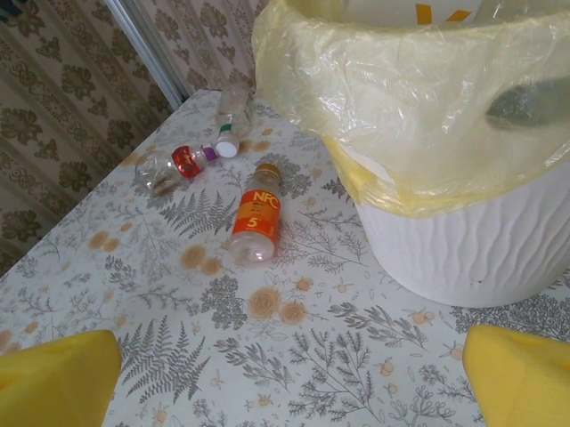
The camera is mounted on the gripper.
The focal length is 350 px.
Q1. If you stood behind the lens, would the bottle at pixel x=252, y=244 be on your right compared to the pale yellow plastic liner?
A1. no

Q2. If the photo were cut along a vertical line running between the pale yellow plastic liner and the bottle at pixel x=252, y=244, which piece would hold the bottle at pixel x=252, y=244, the left or right one?
A2. left

Q3. Were the photo printed and hung upside down on a wall, which of the bottle at pixel x=252, y=244 or the pale yellow plastic liner would be seen nearer the ceiling?
A3. the bottle

Q4. With depth measured from the camera, does `depth(the bottle at pixel x=252, y=244) > depth(the pale yellow plastic liner)` hold?
A4. yes

Q5. To stretch a string straight from the camera to one object, which needs the shorter string, the bottle at pixel x=252, y=244 or the pale yellow plastic liner?
A5. the pale yellow plastic liner

